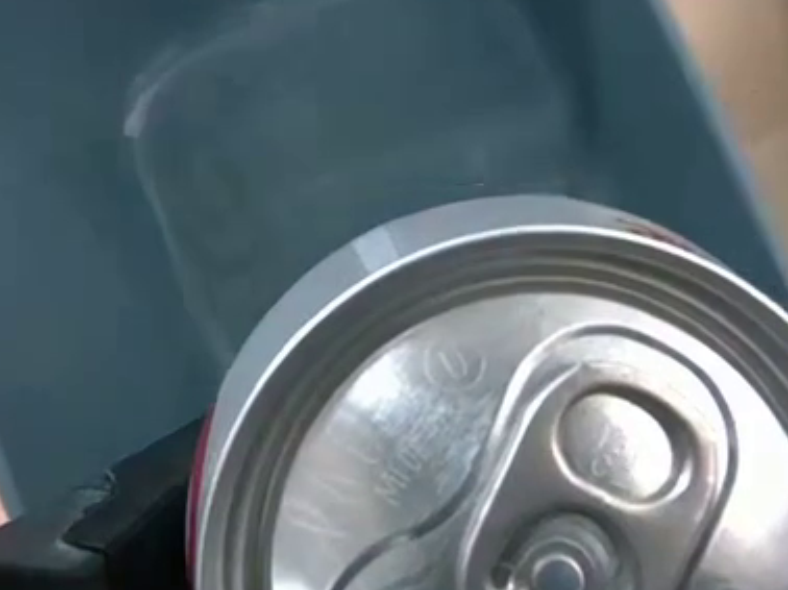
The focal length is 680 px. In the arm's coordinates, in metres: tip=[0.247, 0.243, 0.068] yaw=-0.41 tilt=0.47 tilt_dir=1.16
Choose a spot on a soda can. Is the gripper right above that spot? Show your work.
Soda can: at (553, 463)
Where the gripper would land: (485, 418)
Gap right in the picture: about 0.003 m
Gap up in the picture: about -0.001 m
Picture right, in the arm's axes = (cos(yaw), sin(yaw)) = (cos(-0.41), sin(-0.41)) = (0.917, -0.399)
Picture up, in the arm's axes = (-sin(yaw), cos(yaw)) = (0.399, 0.917)
Move = gap right * picture right + gap up * picture up = 0.003 * (0.917, -0.399) + (-0.001) * (0.399, 0.917) = (0.002, -0.002) m
New position = tip + move = (0.247, 0.243) + (0.002, -0.002) = (0.249, 0.241) m
Length of the move = sqrt(0.002^2 + (-0.002)^2) = 0.003 m
Lined up (within 0.02 m)? 0.003 < 0.02, so yes
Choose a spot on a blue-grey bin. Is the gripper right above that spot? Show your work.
Blue-grey bin: at (3, 232)
Where the gripper would land: (485, 418)
Gap right in the picture: about -0.086 m
Gap up in the picture: about 0.033 m
Picture right, in the arm's axes = (cos(yaw), sin(yaw)) = (cos(-0.41), sin(-0.41)) = (0.917, -0.399)
Picture up, in the arm's axes = (-sin(yaw), cos(yaw)) = (0.399, 0.917)
Move = gap right * picture right + gap up * picture up = -0.086 * (0.917, -0.399) + 0.033 * (0.399, 0.917) = (-0.066, 0.065) m
New position = tip + move = (0.247, 0.243) + (-0.066, 0.065) = (0.181, 0.308) m
Length of the move = sqrt((-0.066)^2 + 0.065^2) = 0.093 m
Lined up (within 0.02 m)? 0.093 >= 0.02, so no
